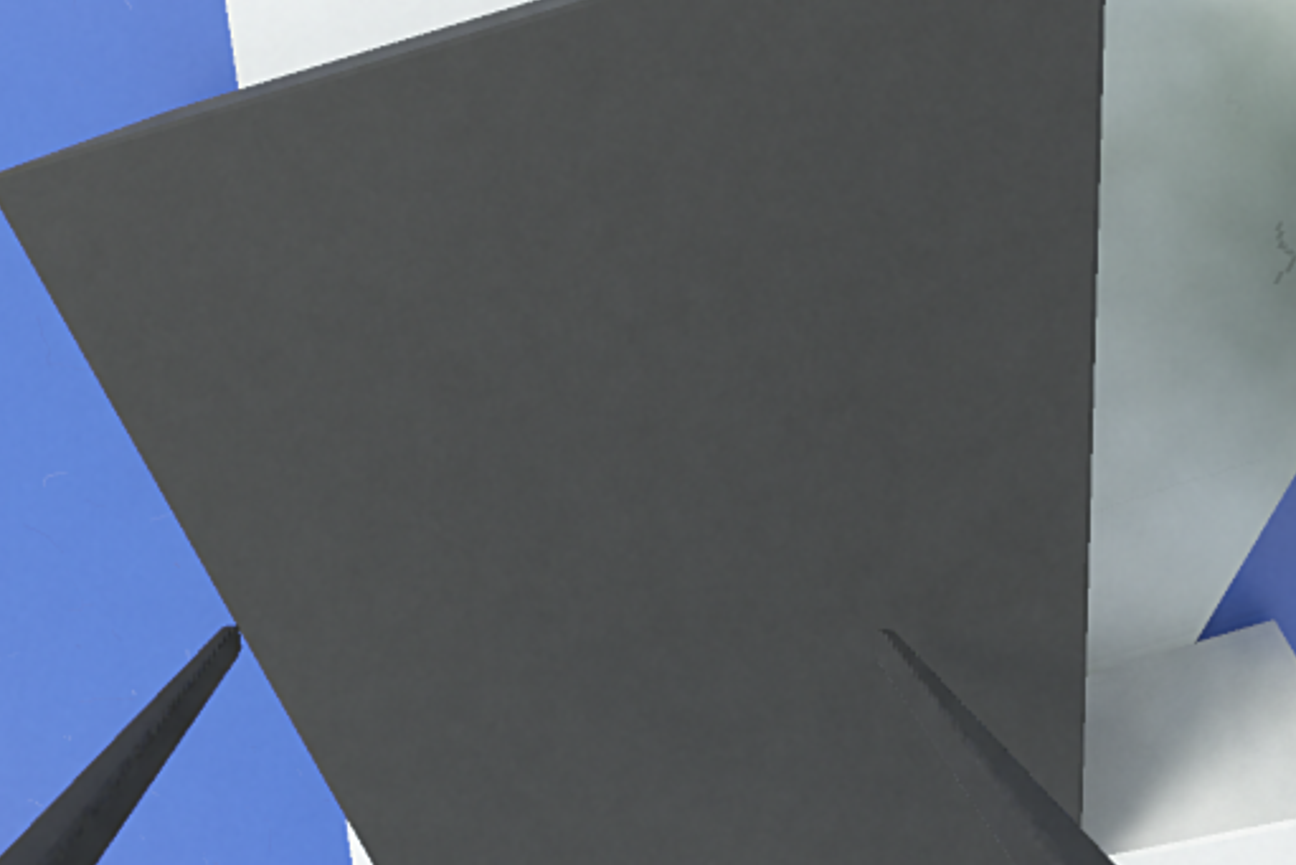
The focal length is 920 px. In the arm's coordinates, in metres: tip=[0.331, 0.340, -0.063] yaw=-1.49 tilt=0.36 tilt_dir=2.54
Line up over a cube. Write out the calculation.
Cube: pixel (1233, 807)
Where the gripper would land: (582, 571)
Gap right in the picture ~ 0.127 m
Gap up in the picture ~ -0.041 m
Picture right, in the arm's axes = (cos(yaw), sin(yaw)) = (cos(-1.49), sin(-1.49)) = (0.081, -0.997)
Picture up, in the arm's axes = (-sin(yaw), cos(yaw)) = (0.997, 0.081)
Move = gap right * picture right + gap up * picture up = 0.127 * (0.081, -0.997) + (-0.041) * (0.997, 0.081) = (-0.031, -0.130) m
Goal = tip + move = (0.331, 0.340) + (-0.031, -0.130) = (0.300, 0.210) m
Distance to move = sqrt((-0.031)**2 + (-0.130)**2) = 0.134 m
Lined up to begin with (within 0.02 m)? 0.134 >= 0.02, so no
